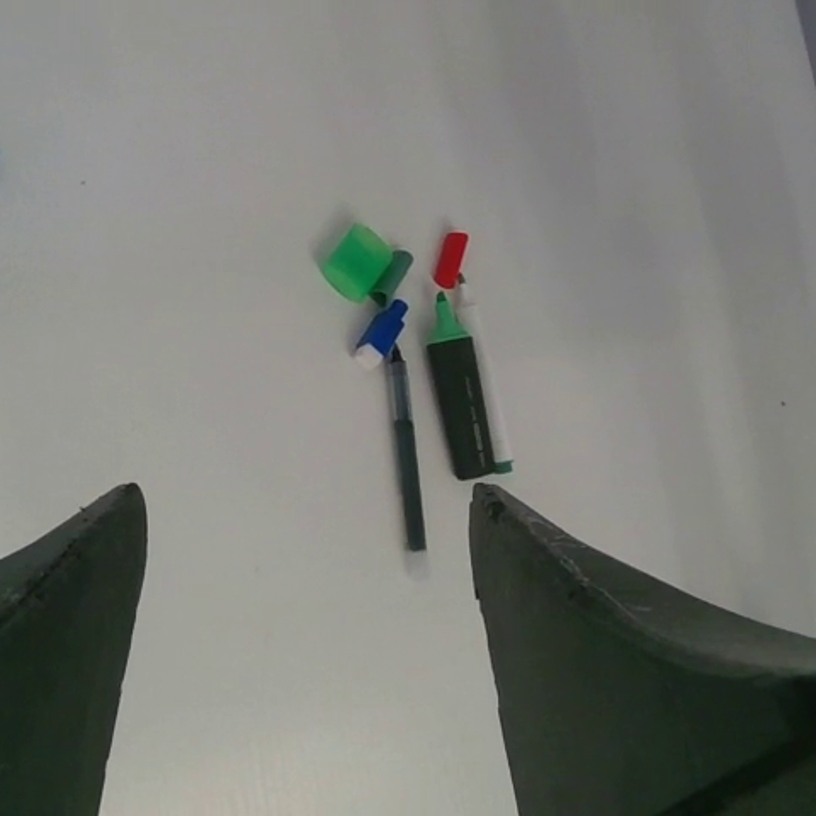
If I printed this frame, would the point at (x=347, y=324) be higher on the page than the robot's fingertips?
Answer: yes
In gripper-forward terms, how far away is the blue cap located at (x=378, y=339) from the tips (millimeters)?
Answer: 175 mm
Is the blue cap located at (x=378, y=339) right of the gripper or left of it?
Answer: right
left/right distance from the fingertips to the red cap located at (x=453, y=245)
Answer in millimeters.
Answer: right: 77 mm
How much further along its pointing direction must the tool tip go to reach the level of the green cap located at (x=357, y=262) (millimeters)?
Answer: 205 mm
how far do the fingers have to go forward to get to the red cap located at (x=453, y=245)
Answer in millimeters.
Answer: 240 mm
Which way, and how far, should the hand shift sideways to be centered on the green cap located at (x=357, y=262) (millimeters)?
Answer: right: 24 mm
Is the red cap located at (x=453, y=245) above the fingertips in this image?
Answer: yes
